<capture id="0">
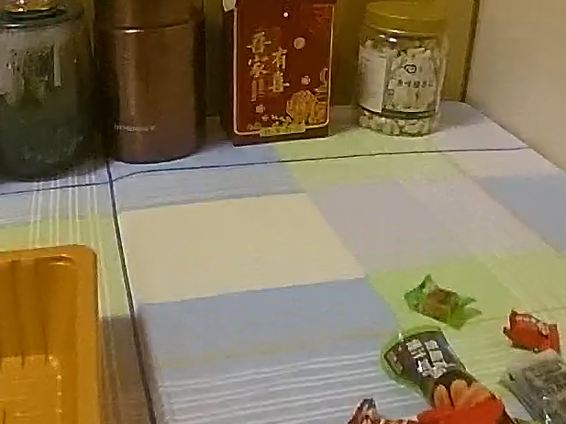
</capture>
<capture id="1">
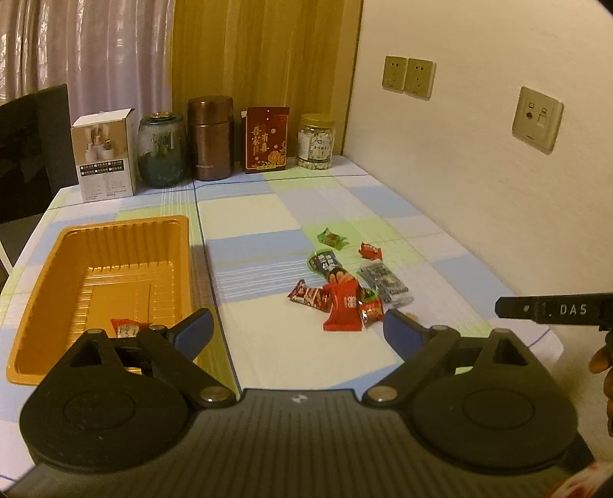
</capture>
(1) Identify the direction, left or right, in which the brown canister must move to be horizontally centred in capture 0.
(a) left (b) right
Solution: (b)
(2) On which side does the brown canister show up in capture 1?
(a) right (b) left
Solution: (b)
